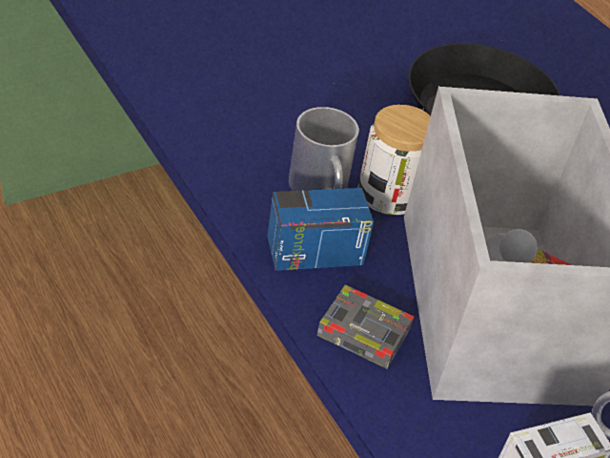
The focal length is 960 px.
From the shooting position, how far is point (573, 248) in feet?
3.915

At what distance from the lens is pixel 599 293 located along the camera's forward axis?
975mm

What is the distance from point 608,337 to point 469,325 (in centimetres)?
15.6

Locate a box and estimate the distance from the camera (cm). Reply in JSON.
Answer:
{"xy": [365, 326], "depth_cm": 112.7}

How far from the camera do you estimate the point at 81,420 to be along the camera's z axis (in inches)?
82.27

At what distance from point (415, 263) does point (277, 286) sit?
0.180m

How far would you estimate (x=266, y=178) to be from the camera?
52.38 inches

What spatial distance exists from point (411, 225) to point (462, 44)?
43.1 cm

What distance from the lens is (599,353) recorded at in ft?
3.433

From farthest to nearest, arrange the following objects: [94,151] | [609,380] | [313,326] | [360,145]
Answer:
[94,151], [360,145], [313,326], [609,380]

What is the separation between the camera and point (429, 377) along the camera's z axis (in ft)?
3.666

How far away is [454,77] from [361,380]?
0.640 m

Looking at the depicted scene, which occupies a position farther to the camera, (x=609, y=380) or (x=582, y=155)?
(x=582, y=155)

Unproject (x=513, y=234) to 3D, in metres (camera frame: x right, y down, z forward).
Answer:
(0.237, 0.006, 1.091)

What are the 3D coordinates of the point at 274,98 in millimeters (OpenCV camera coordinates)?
(-47, -199, 1463)

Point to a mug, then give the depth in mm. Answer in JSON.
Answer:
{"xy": [322, 158], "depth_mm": 1251}

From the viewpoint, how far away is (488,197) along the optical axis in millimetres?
1271

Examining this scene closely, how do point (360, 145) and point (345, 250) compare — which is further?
point (360, 145)

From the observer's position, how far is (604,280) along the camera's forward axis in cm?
96.1
